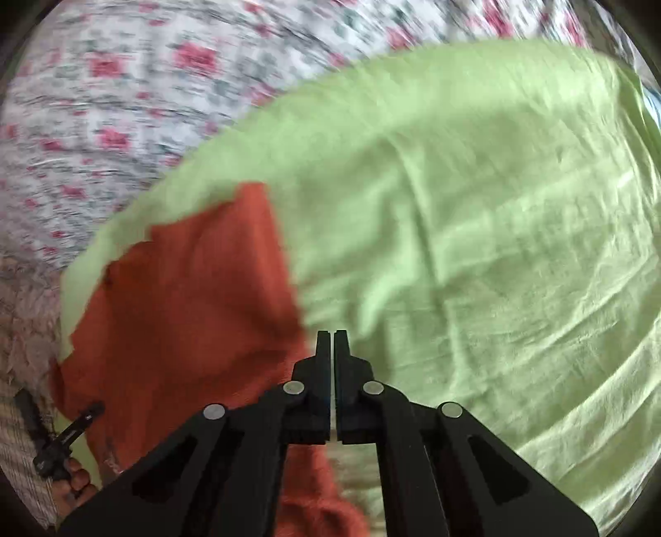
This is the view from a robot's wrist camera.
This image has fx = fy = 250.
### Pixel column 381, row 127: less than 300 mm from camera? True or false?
true

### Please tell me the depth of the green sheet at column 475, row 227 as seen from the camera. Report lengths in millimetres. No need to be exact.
119

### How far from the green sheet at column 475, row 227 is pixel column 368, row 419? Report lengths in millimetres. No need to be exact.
109

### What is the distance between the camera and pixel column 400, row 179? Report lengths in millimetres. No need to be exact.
141

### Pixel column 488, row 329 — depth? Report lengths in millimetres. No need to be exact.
103

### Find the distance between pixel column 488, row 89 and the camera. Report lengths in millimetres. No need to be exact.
127

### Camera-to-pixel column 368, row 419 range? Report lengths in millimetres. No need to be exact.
70

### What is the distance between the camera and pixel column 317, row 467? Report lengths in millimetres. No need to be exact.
108

